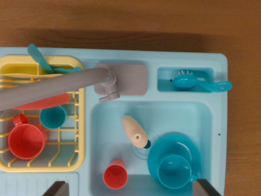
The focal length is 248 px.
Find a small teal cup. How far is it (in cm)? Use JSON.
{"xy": [52, 116], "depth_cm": 43.9}
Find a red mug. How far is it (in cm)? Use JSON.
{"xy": [25, 141], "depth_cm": 45.6}
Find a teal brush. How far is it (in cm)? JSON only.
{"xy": [195, 83], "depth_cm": 42.1}
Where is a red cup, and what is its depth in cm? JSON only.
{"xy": [115, 174], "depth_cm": 44.4}
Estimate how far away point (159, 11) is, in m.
0.50
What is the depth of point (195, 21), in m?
0.51
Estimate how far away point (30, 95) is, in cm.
22.5
